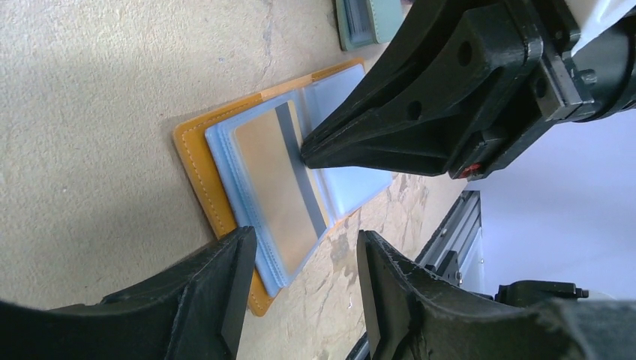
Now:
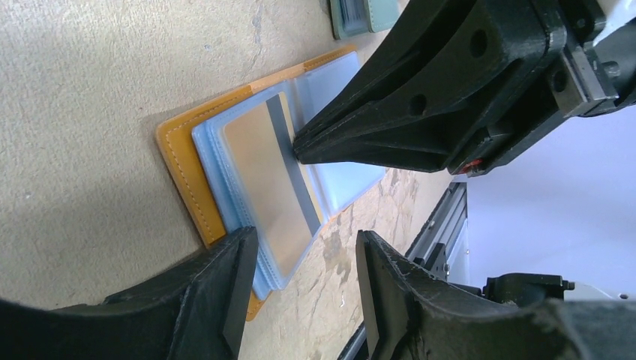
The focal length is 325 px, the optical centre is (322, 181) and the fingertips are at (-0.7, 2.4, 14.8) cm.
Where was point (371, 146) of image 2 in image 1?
[374, 151]
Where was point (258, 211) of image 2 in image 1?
[266, 212]
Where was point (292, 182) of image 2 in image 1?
[299, 185]
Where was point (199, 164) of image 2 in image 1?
[212, 164]
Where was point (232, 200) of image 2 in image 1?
[242, 199]
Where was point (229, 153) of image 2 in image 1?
[239, 154]
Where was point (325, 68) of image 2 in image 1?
[331, 79]
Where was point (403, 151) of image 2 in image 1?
[404, 155]
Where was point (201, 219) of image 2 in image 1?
[214, 215]
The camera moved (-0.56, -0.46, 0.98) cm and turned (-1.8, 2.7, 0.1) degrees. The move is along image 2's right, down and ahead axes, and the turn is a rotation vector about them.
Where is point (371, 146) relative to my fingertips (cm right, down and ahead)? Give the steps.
Same point in image 1: (374, 151)
Lens distortion: small
Corrected for the turn = (374, 151) rotated by (1.8, -2.7, -0.1) degrees = (358, 141)
Disparity in x = 358 - 371 = -13 px
Pixels from centre = 358 - 322 = 36 px
Depth = (focal length * move right - pixels from centre * move ahead) / disparity = (325 * (-0.56) - 36 * 0.98) / (-13) = (-182 - 35.28) / (-13) = -217.28 / (-13) = 16.7 cm
Right of the camera = (x - centre x) * depth / focal length = (371 - 322) * 16.7 / 325 = 2.5 cm
Down from the camera = (y - centre y) * depth / focal length = (146 - 181) * 16.7 / 325 = -1.8 cm
From the fingertips = (right, down, depth) - fingertips = (2.5, -1.8, 16.7) - (-0.7, 2.4, 14.8) = (3.2, -4.2, 1.9) cm
Between the fingers? no
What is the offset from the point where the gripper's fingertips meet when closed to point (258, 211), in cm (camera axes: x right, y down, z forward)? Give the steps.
Same point in image 1: (266, 212)
Lens distortion: small, but there's too little parallax to triangulate reliably
Depth ~ 15.6 cm
Right of the camera = (x - centre x) * depth / focal length = (258 - 322) * 15.6 / 325 = -3.1 cm
Down from the camera = (y - centre y) * depth / focal length = (211 - 181) * 15.6 / 325 = 1.4 cm
From the fingertips = (right, down, depth) - fingertips = (-3.1, 1.4, 15.6) - (-0.7, 2.4, 14.8) = (-2.4, -1.0, 0.8) cm
Between the fingers? maybe
